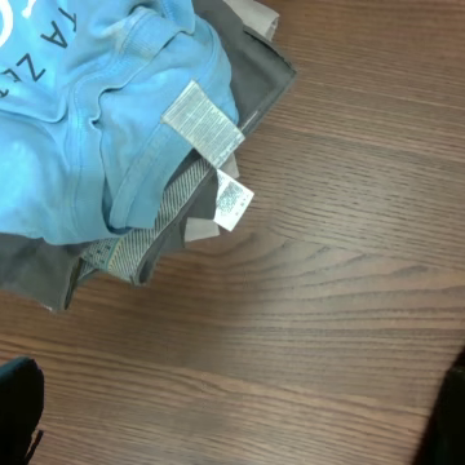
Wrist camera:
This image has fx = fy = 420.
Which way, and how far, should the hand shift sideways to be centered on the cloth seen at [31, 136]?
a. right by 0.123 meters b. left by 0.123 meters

b

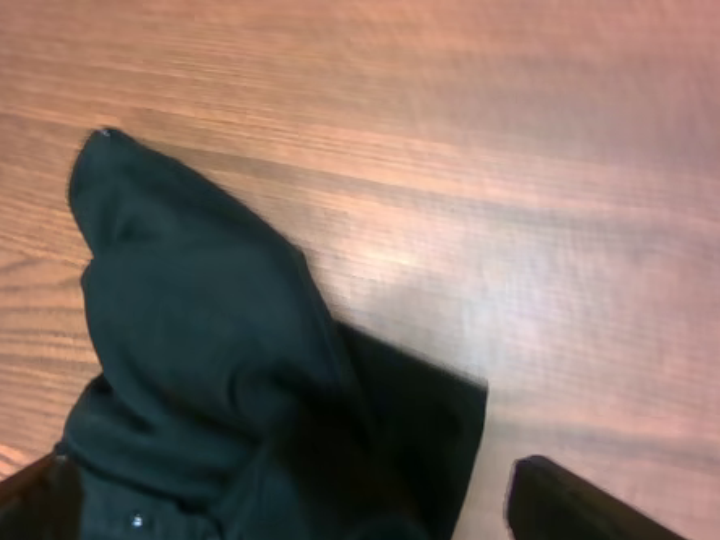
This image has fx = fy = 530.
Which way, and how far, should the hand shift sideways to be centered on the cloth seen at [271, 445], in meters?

left by 0.011 meters

